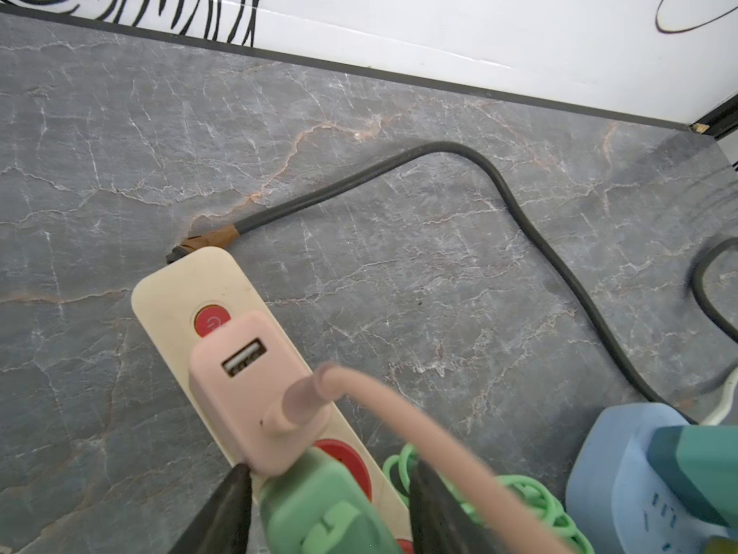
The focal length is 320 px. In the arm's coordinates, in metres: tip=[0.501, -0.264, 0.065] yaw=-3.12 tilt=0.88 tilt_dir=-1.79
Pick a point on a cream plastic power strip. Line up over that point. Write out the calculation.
Cream plastic power strip: pixel (205, 280)
Going straight down, the gripper lands at: (331, 473)
Error right in the image ≈ -0.047 m
Error up in the image ≈ 0.066 m
Image right, in the arm's axes = (cos(yaw), sin(yaw)) = (cos(-3.12), sin(-3.12)) = (-1.000, -0.022)
Image up, in the arm's axes = (-sin(yaw), cos(yaw)) = (0.022, -1.000)
Move = error right × image right + error up × image up = -0.047 × (-1.000, -0.022) + 0.066 × (0.022, -1.000) = (0.048, -0.065) m
Goal = tip + move = (0.501, -0.264) + (0.048, -0.065) = (0.549, -0.329) m
Length of the move = √(0.048² + (-0.065)²) = 0.081 m
Lined up before the move (within 0.02 m)? 0.081 ≥ 0.02, so no
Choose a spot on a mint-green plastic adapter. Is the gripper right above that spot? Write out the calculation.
Mint-green plastic adapter: pixel (326, 532)
Going straight down, the gripper lands at: (331, 473)
Error right in the image ≈ -0.004 m
Error up in the image ≈ -0.012 m
Image right, in the arm's axes = (cos(yaw), sin(yaw)) = (cos(-3.12), sin(-3.12)) = (-1.000, -0.022)
Image up, in the arm's axes = (-sin(yaw), cos(yaw)) = (0.022, -1.000)
Move = error right × image right + error up × image up = -0.004 × (-1.000, -0.022) + (-0.012) × (0.022, -1.000) = (0.004, 0.012) m
Goal = tip + move = (0.501, -0.264) + (0.004, 0.012) = (0.505, -0.252) m
Length of the move = √(0.004² + 0.012²) = 0.013 m
Lined up (within 0.02 m)? 0.013 < 0.02, so yes
